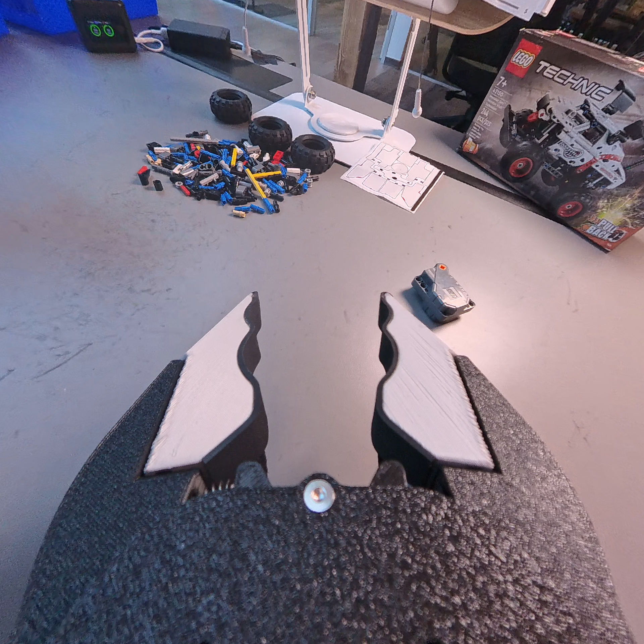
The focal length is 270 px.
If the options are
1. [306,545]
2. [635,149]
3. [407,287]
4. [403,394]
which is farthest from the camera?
[635,149]

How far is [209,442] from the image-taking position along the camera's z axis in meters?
0.065

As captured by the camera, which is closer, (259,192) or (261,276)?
(261,276)

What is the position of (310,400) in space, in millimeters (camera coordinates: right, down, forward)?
(-8, 55, 190)

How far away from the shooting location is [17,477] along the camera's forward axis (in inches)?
5.66

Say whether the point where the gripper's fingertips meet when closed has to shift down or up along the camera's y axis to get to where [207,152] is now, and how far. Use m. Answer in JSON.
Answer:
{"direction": "up", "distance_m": 0.182}

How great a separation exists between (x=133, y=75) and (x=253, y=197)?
1.158 ft

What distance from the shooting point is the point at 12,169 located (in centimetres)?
26.8

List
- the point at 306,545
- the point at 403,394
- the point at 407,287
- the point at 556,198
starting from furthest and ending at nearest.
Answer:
the point at 556,198, the point at 407,287, the point at 403,394, the point at 306,545

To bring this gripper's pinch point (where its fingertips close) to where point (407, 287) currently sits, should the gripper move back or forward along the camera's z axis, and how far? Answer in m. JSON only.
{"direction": "forward", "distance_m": 0.111}

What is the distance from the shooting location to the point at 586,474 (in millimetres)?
191

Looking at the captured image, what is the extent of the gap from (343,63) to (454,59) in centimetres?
85.7

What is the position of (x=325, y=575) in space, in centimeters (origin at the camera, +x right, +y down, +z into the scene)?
(0.1, 4.0, 4.2)

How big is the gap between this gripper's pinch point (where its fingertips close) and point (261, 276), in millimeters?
110

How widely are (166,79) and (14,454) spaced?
0.542 meters

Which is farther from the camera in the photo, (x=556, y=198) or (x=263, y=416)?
(x=556, y=198)

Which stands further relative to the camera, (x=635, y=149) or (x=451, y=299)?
(x=635, y=149)

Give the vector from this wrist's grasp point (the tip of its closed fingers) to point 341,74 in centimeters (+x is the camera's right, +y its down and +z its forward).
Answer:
(15.5, -197.6, 202.1)

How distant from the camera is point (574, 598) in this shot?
0.043 meters

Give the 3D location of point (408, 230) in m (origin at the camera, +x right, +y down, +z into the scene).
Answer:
(0.100, -0.106, 0.313)

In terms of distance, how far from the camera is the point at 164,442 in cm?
6.5

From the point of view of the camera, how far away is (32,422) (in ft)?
0.518

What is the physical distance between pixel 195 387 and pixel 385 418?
55 millimetres

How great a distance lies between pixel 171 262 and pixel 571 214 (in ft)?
1.602

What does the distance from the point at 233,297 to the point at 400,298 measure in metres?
0.151

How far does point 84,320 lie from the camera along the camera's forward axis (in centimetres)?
19.6

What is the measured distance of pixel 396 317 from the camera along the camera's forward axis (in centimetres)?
11.3
